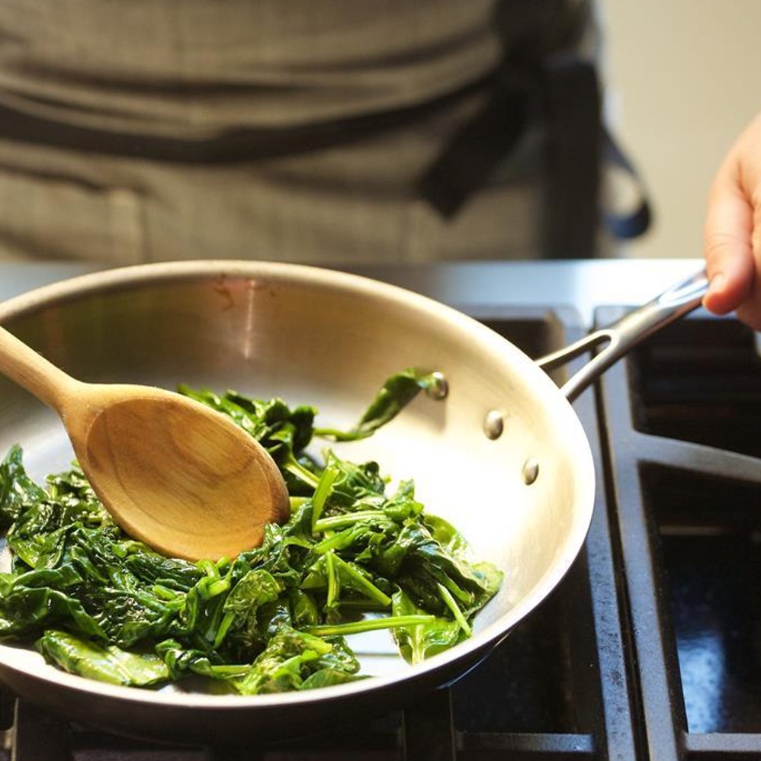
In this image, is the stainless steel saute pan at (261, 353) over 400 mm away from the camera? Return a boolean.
True
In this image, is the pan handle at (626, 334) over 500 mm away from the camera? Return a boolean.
True
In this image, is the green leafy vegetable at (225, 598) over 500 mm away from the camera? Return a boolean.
True
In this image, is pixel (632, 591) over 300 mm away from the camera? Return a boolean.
True
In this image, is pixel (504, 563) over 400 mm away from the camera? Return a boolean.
True
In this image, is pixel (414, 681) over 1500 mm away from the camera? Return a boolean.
False
